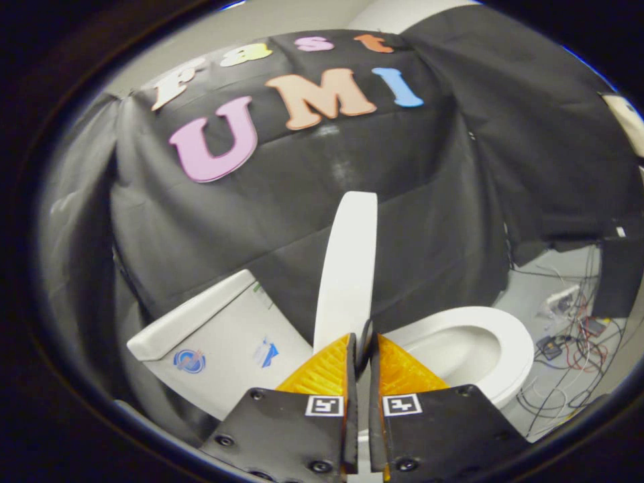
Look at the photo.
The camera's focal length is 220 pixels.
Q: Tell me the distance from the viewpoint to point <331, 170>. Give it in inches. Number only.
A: 27
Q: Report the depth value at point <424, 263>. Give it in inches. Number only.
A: 30
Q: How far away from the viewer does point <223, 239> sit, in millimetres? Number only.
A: 648
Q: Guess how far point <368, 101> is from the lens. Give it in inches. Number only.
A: 25
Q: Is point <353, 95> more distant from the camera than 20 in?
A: Yep
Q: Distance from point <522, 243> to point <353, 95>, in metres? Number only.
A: 1.19
